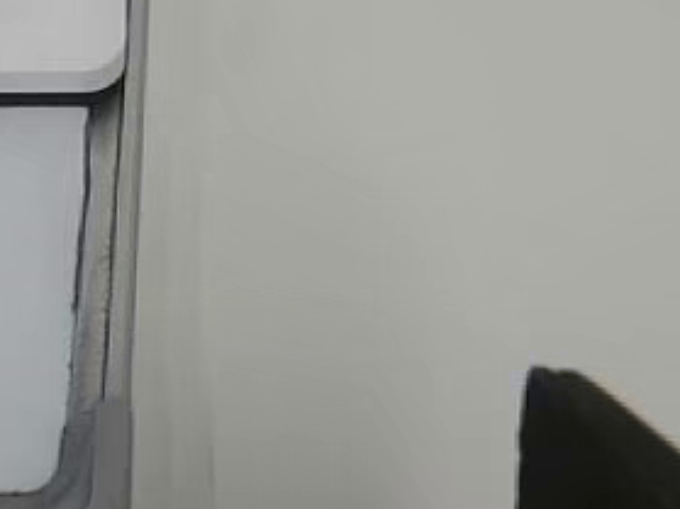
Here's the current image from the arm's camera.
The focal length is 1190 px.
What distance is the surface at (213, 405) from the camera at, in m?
0.371m
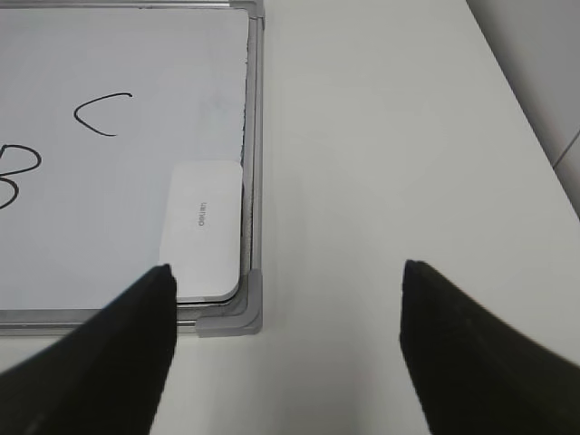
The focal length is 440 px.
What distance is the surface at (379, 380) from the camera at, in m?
0.318m
